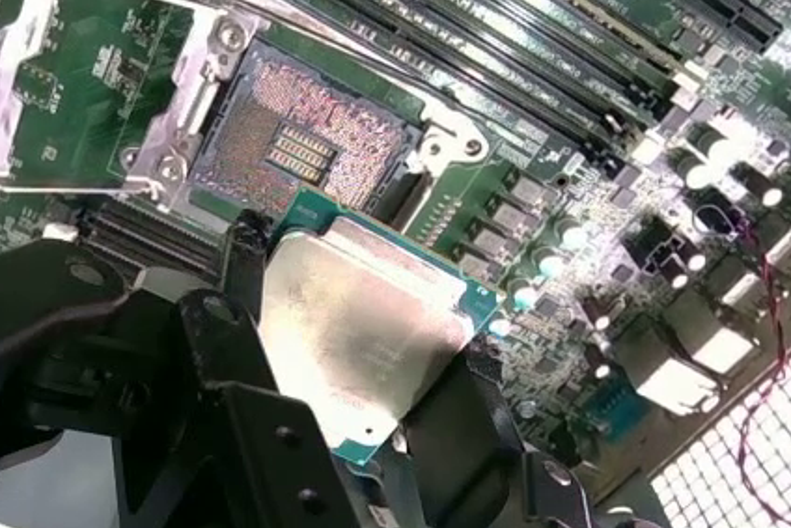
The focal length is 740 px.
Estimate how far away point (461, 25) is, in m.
0.213
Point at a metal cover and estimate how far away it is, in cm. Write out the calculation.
Pixel: (362, 319)
Edges: (272, 258), (426, 388)
Span in pixels = sqrt((426 - 272)^2 + (388 - 258)^2) = 202 px
True span: about 4.1 cm
Distance = focal length * true span / span in pixels = 740 * 4.1 / 202 = 15.0 cm
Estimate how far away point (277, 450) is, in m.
0.085
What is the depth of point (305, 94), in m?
0.226
